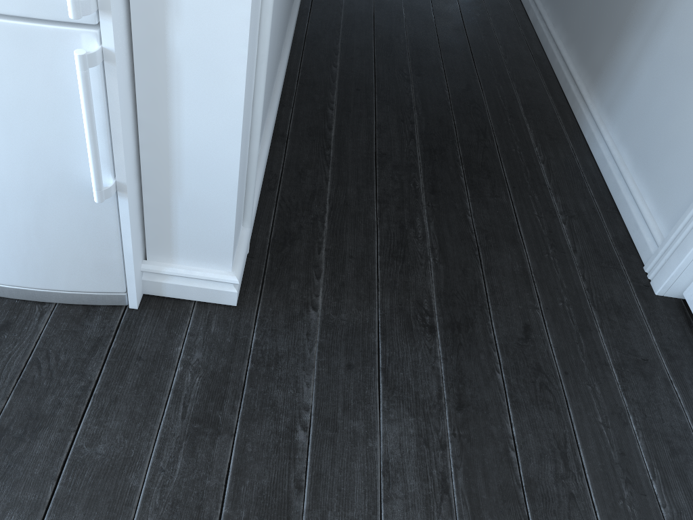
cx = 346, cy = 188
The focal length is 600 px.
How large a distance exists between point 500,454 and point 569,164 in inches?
54.0

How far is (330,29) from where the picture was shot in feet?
9.90

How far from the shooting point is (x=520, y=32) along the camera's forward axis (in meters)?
3.39

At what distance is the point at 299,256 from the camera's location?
183 centimetres

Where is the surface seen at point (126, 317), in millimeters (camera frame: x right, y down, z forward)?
(-580, 339, 1568)

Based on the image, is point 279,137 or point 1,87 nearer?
point 1,87

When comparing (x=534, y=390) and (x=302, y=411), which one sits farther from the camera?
(x=534, y=390)

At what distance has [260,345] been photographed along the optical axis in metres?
1.58

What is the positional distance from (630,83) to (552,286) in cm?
99

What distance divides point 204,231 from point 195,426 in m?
0.46

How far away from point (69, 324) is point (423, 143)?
145 centimetres

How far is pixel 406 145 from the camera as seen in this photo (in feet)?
7.78

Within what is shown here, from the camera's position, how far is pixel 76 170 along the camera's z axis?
127 cm

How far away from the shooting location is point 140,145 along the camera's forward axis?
1325 millimetres

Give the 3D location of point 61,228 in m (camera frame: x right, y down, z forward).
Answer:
(-0.66, 0.09, 1.38)

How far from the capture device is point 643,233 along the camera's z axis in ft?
6.92

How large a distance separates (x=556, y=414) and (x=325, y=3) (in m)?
2.41

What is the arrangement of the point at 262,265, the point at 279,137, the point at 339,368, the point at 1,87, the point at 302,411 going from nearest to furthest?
the point at 1,87 < the point at 302,411 < the point at 339,368 < the point at 262,265 < the point at 279,137

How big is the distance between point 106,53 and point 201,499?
0.94 metres

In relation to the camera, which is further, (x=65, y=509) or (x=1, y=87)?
(x=65, y=509)

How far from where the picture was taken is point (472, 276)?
6.23 feet

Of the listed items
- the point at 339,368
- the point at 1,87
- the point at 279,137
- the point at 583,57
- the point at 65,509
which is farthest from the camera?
the point at 583,57

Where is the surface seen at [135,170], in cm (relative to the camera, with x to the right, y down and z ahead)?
(-48, -4, 136)
